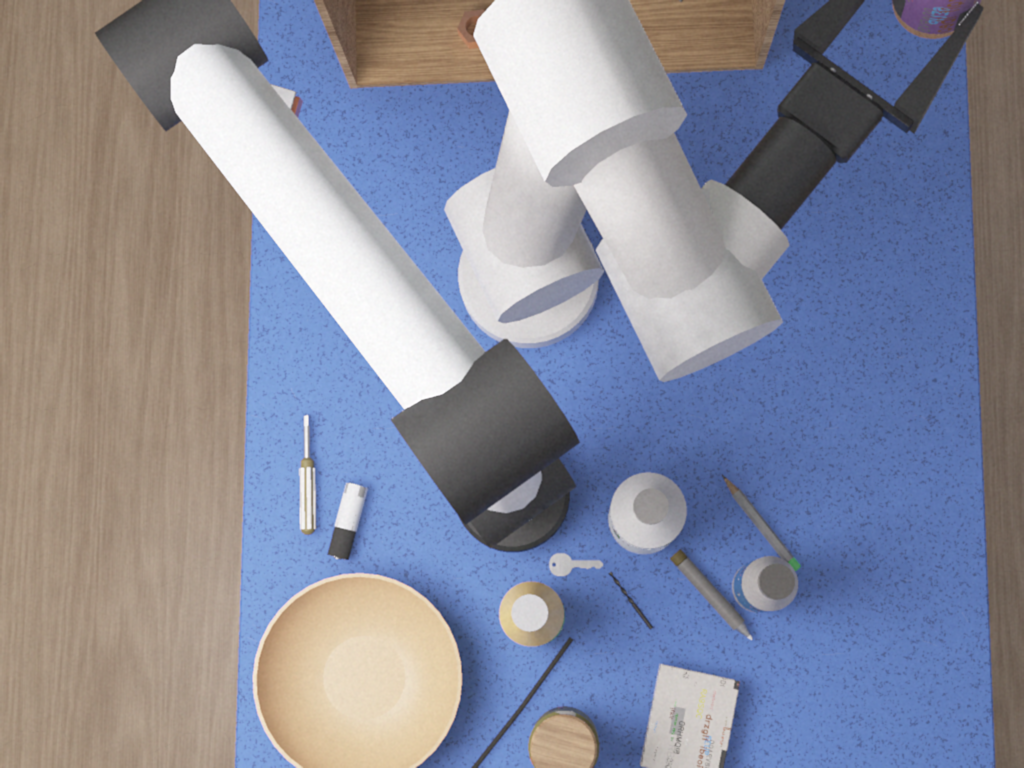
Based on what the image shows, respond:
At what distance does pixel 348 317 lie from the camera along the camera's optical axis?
40.47 inches

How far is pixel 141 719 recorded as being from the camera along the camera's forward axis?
211.1 centimetres

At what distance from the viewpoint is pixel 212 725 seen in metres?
2.106

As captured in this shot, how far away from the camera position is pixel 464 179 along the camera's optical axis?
1559 mm

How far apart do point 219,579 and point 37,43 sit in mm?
807

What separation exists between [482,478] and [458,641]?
21.48 inches

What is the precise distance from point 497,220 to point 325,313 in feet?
1.091

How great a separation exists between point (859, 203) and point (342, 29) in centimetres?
52.0

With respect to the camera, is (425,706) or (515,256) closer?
(515,256)

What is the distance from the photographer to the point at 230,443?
2164 millimetres

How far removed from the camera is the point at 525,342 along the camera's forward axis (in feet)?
4.919

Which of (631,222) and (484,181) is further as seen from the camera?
(484,181)

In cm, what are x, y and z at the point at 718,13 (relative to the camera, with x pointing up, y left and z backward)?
(36.4, -20.3, -156.7)

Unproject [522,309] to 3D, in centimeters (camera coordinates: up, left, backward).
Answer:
(6.4, -0.9, -137.2)

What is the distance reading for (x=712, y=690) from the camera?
4.753 ft

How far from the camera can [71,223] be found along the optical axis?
2.222m

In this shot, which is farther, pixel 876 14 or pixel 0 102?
pixel 0 102
